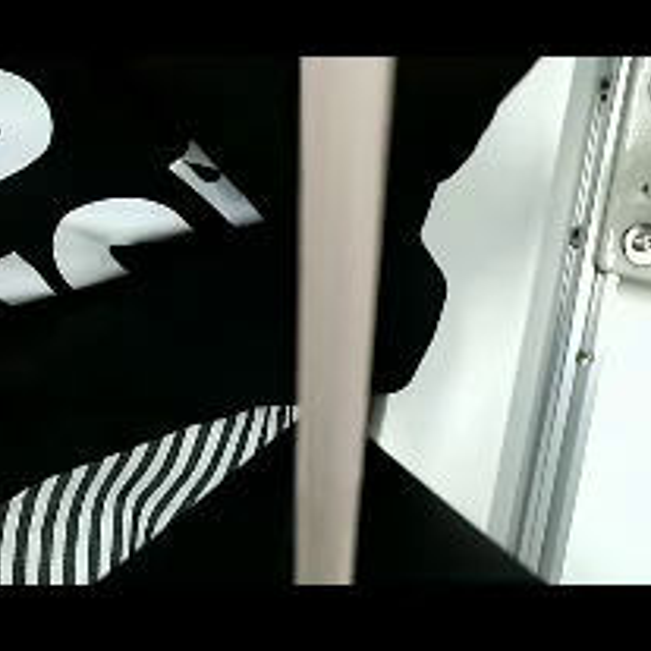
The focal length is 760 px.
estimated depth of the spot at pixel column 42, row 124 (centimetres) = 23.4
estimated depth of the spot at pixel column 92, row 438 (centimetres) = 25.7
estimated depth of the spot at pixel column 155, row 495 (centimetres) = 27.7
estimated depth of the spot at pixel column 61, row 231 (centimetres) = 23.6
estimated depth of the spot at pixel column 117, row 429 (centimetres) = 25.8
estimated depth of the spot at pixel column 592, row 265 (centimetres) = 35.3
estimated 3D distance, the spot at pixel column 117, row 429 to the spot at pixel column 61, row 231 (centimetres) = 7.0
